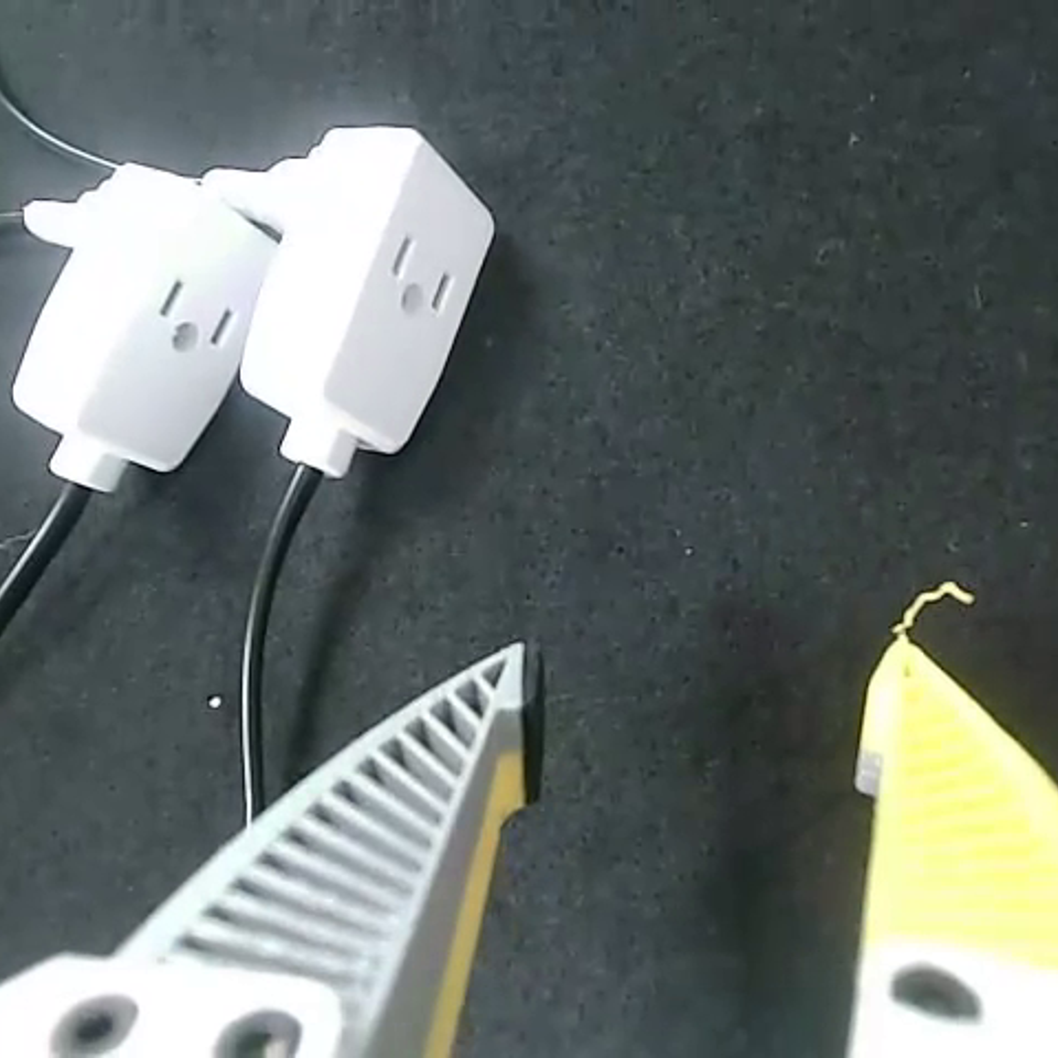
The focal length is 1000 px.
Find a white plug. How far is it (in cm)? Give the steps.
Pixel: (128, 369)
Endpoints: (72, 480), (167, 172)
Size in the image = √((167 − 72)² + (480 − 172)²) = 322 px
Actual size ≈ 5.7 cm
Depth = focal length × actual size ÷ size in the image = 1000 × 5.7 ÷ 322 = 17.7 cm
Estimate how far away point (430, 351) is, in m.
0.176
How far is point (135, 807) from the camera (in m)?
0.178
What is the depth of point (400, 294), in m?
0.168
